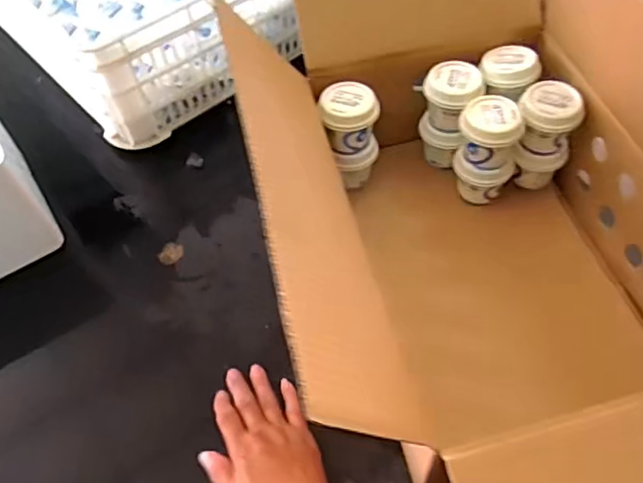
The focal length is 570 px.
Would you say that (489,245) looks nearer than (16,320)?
Yes

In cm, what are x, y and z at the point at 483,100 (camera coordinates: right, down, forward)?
(18.5, -16.0, 64.6)

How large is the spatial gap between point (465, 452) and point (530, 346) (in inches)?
9.93

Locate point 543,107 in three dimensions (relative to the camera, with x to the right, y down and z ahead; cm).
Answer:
(25.2, -15.1, 63.8)

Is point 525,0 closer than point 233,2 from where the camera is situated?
Yes

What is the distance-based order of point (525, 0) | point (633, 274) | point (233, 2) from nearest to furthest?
point (633, 274) < point (525, 0) < point (233, 2)

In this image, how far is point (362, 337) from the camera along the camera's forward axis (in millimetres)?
442

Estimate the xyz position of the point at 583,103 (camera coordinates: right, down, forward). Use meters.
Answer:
(0.292, -0.154, 0.627)

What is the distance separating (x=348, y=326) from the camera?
17.28 inches

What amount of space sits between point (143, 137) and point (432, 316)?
474 mm

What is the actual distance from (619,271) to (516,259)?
0.379ft

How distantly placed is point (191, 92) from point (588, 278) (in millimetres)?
583

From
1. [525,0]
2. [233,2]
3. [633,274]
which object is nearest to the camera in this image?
[633,274]

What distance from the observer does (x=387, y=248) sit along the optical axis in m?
0.690

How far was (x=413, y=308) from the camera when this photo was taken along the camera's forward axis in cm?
66.6

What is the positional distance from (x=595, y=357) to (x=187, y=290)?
46.8 centimetres

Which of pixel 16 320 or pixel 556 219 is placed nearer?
pixel 556 219

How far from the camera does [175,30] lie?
2.408 feet

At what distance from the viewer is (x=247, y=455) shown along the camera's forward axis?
54.0 centimetres

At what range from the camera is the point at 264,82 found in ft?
1.719

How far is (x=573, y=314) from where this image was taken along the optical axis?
61.6cm

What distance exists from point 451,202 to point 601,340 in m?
0.239

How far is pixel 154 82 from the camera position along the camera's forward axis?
2.573 feet
